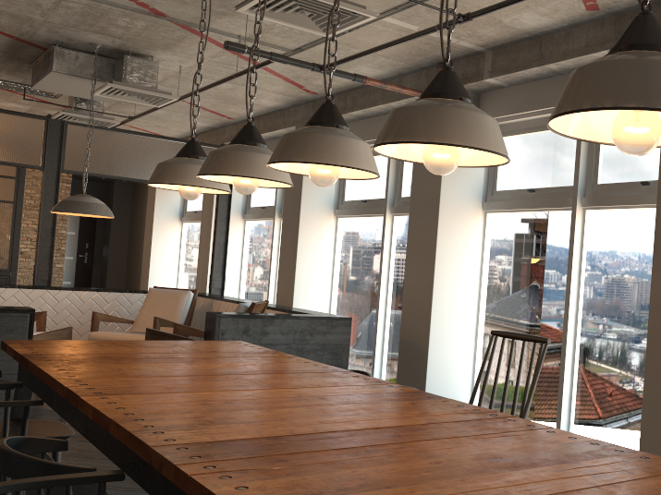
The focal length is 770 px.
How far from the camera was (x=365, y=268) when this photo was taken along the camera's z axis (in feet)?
28.2

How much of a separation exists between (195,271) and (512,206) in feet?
26.3

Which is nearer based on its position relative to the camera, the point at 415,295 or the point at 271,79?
the point at 415,295

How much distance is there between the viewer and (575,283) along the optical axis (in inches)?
222

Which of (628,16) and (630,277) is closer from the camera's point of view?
(628,16)

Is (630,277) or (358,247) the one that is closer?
(630,277)

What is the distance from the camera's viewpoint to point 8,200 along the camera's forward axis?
10.7m

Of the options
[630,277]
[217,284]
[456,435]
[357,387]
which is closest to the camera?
[456,435]

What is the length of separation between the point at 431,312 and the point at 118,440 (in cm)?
433

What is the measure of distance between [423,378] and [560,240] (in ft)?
5.43

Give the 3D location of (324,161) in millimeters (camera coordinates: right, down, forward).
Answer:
(-13, -264, 2433)

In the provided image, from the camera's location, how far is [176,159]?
3.71m

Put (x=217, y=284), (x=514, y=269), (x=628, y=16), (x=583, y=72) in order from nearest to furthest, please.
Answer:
(x=583, y=72), (x=628, y=16), (x=514, y=269), (x=217, y=284)

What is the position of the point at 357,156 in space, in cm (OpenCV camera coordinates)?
(9, -29, 248)

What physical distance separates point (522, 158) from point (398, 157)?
4.52 m

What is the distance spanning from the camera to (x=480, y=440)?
211cm

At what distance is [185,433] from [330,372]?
1.35 m

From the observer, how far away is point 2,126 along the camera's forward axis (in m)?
9.63

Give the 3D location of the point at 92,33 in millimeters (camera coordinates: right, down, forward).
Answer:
(-1959, -1825, 7323)

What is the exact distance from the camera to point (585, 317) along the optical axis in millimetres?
5576

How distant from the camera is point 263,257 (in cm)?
1107

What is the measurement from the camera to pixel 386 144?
75.5 inches

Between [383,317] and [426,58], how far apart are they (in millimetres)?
2782
